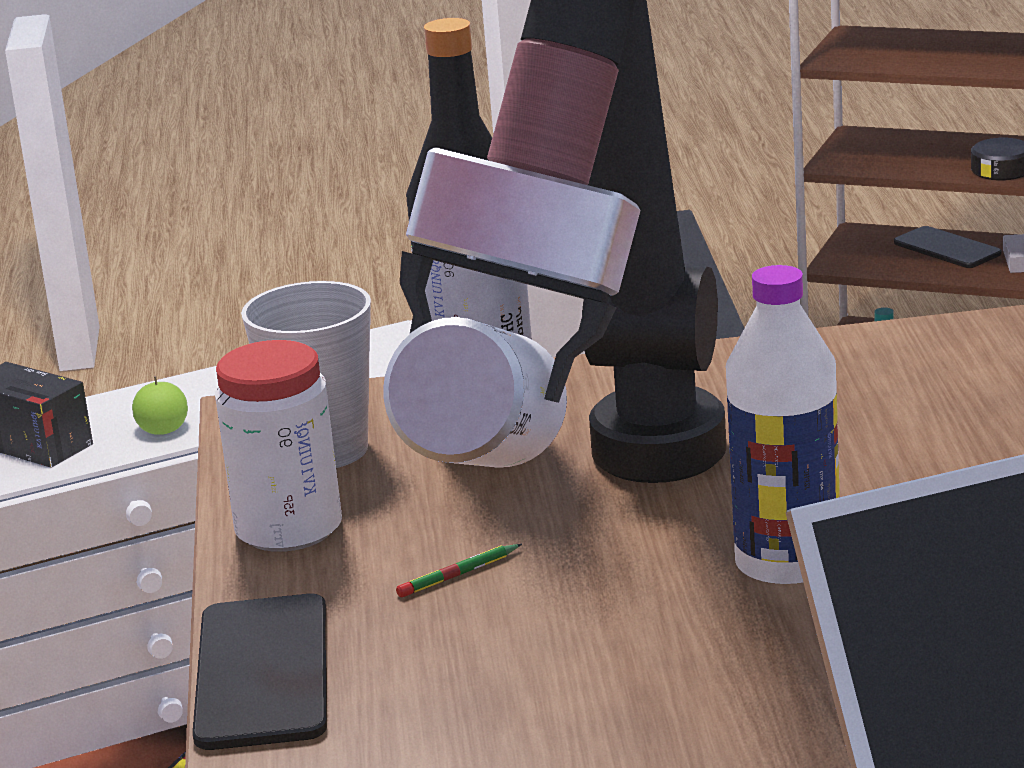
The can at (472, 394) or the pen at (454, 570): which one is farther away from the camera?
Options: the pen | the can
the pen
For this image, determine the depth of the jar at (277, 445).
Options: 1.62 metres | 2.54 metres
1.62 metres
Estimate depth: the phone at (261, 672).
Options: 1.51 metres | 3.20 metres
1.51 metres
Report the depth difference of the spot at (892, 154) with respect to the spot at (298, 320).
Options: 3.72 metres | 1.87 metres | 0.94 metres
1.87 metres
